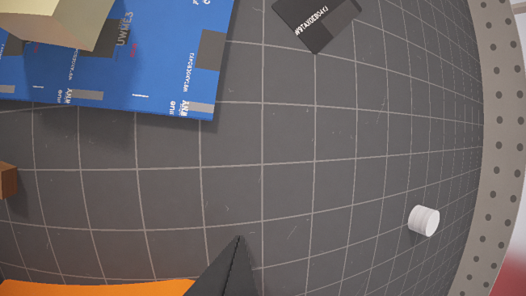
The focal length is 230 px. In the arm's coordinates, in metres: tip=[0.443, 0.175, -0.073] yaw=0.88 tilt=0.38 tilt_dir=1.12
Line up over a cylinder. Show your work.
Cylinder: pixel (423, 220)
Spot straight below the gripper: (238, 234)
Error right in the image ~ 0.208 m
Error up in the image ~ -0.018 m (measured in the arm's xy plane; from this camera angle, the point appears above the landing spot)
Image right, in the arm's axes = (cos(yaw), sin(yaw)) = (cos(0.88), sin(0.88)) = (0.637, 0.771)
Image up, in the arm's axes = (-sin(yaw), cos(yaw)) = (-0.771, 0.637)
Move = error right * image right + error up * image up = 0.208 * (0.637, 0.771) + (-0.018) * (-0.771, 0.637) = (0.146, 0.149) m
Target = tip + move = (0.443, 0.175) + (0.146, 0.149) = (0.589, 0.324) m
Distance to move = sqrt(0.146**2 + 0.149**2) = 0.209 m
Lined up to begin with (within 0.02 m)? 0.209 >= 0.02, so no
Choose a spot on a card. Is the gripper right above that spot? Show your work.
Card: pixel (317, 10)
Spot straight below the gripper: (238, 234)
Error right in the image ~ 0.062 m
Error up in the image ~ 0.184 m
Image right, in the arm's axes = (cos(yaw), sin(yaw)) = (cos(0.88), sin(0.88)) = (0.637, 0.771)
Image up, in the arm's axes = (-sin(yaw), cos(yaw)) = (-0.771, 0.637)
Move = error right * image right + error up * image up = 0.062 * (0.637, 0.771) + 0.184 * (-0.771, 0.637) = (-0.102, 0.165) m
Target = tip + move = (0.443, 0.175) + (-0.102, 0.165) = (0.341, 0.340) m
Distance to move = sqrt((-0.102)**2 + 0.165**2) = 0.194 m
Lined up (within 0.02 m)? 0.194 >= 0.02, so no
